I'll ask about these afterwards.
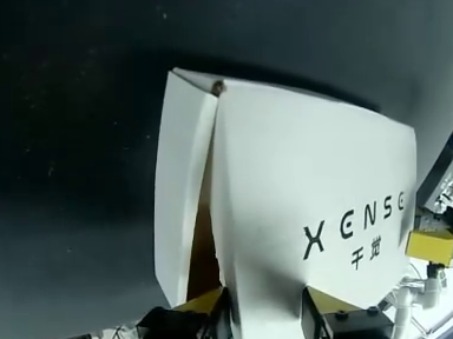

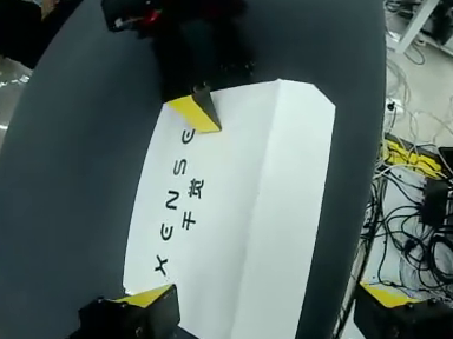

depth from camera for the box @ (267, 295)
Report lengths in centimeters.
13.6

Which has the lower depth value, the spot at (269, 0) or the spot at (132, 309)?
spot at (132, 309)

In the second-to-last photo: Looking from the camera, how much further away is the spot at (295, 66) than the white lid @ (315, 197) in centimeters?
2.1

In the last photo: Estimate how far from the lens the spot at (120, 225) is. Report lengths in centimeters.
27.7

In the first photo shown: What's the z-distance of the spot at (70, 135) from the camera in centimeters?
9.0

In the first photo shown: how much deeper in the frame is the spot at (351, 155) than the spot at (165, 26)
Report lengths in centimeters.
3.7

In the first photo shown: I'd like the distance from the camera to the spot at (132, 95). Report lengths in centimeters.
9.7

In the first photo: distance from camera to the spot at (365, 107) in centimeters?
18.4

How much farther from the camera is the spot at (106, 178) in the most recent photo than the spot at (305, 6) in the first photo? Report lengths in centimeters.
19.0

